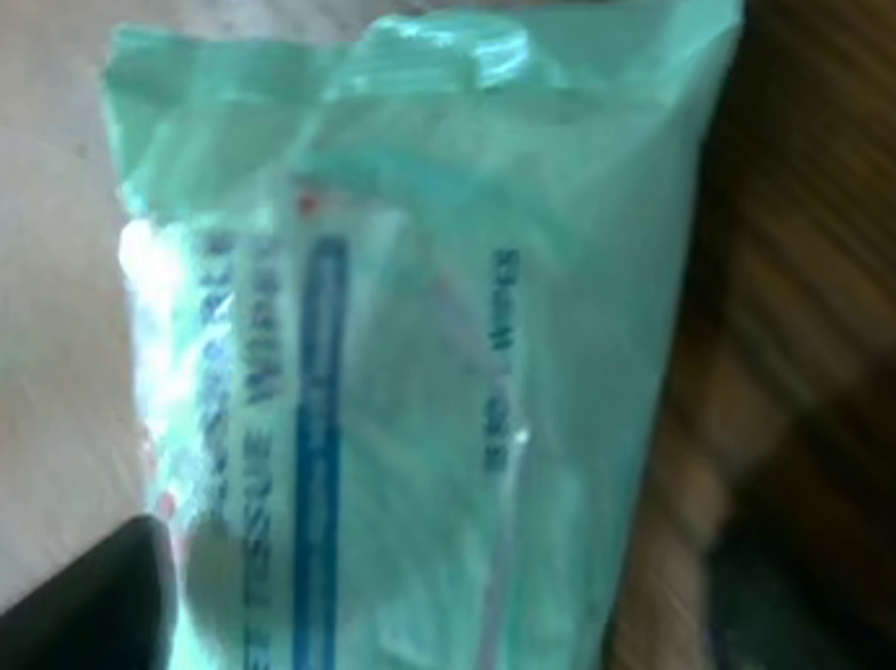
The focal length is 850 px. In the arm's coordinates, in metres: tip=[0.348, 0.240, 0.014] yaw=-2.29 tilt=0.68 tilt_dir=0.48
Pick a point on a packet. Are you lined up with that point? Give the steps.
Packet: pixel (406, 193)
Spot straight below the gripper: (429, 566)
Gap right in the image ≈ 0.003 m
Gap up in the image ≈ 0.042 m
Image right, in the arm's axes = (cos(yaw), sin(yaw)) = (cos(-2.29), sin(-2.29)) = (-0.659, -0.752)
Image up, in the arm's axes = (-sin(yaw), cos(yaw)) = (0.752, -0.659)
Move = gap right × image right + gap up × image up = 0.003 × (-0.659, -0.752) + 0.042 × (0.752, -0.659) = (0.030, -0.030) m
Goal = tip + move = (0.348, 0.240) + (0.030, -0.030) = (0.378, 0.210) m
Distance to move = √(0.030² + (-0.030)²) = 0.042 m
Lined up (within 0.02 m)? 0.042 ≥ 0.02, so no
